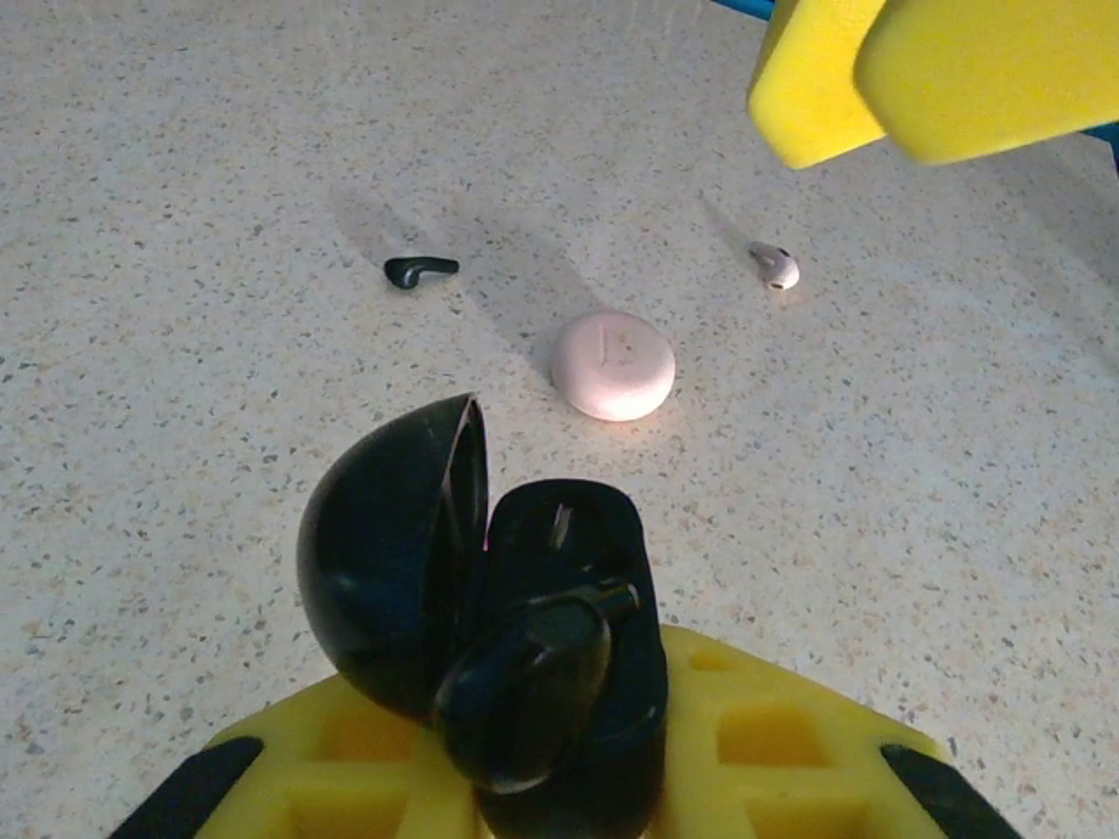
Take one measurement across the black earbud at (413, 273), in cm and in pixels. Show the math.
Real size: about 3.0 cm
Opposite edges: (385, 273), (455, 273)
Size in the image = 455 - 385 = 70 px
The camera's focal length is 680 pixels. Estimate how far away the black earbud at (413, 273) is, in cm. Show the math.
Distance from the camera = focal length * real size / size in the image = 680 * 3.0 / 70 = 29.1 cm
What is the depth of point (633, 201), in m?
0.354
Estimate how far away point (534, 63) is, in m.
0.420
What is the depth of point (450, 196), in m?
0.333
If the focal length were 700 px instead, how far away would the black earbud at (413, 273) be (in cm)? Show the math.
Distance from the camera = focal length * real size / size in the image = 700 * 3.0 / 70 = 30.0 cm
